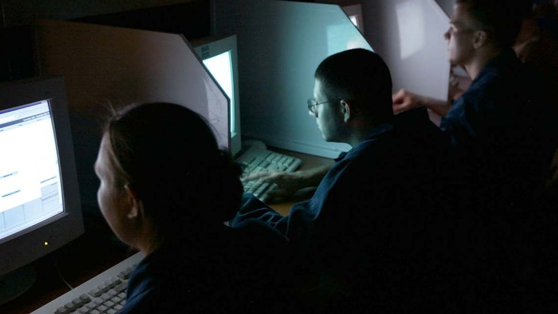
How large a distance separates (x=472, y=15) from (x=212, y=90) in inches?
47.7

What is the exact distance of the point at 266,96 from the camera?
7.14 ft

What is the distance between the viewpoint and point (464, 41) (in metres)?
2.23

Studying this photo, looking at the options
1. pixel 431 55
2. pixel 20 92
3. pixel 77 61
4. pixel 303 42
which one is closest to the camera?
pixel 20 92

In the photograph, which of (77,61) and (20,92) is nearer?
(20,92)

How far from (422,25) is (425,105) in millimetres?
335

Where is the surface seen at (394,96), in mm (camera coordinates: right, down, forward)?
(480, -253, 2471)

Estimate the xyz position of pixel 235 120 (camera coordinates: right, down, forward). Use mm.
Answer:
(-142, -120, 1938)

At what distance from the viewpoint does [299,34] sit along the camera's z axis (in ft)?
6.72

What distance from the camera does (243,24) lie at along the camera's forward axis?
6.92 ft

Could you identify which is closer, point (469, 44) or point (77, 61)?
point (77, 61)

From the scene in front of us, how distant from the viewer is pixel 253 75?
7.09 feet

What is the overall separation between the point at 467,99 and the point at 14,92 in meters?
1.48

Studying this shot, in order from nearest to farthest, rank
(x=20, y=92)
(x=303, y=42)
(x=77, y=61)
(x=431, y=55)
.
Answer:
1. (x=20, y=92)
2. (x=77, y=61)
3. (x=303, y=42)
4. (x=431, y=55)

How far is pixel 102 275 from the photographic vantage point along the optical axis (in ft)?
4.14

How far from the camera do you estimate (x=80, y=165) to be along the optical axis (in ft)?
5.04

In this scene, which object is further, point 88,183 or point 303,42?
point 303,42

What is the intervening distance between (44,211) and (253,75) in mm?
1059

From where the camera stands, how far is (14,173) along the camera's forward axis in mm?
1196

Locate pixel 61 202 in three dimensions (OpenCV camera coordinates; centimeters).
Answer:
(-49, 10, 132)

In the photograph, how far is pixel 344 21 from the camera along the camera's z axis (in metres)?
1.99

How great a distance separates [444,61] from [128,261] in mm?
1672

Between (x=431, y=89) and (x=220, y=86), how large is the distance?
4.53ft
